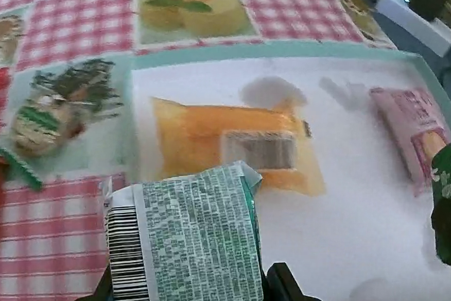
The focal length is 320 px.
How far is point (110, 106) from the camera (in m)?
0.245
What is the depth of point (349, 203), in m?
0.213
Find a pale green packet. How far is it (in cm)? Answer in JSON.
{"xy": [183, 238], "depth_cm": 10.1}
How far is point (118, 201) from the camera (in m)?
0.104
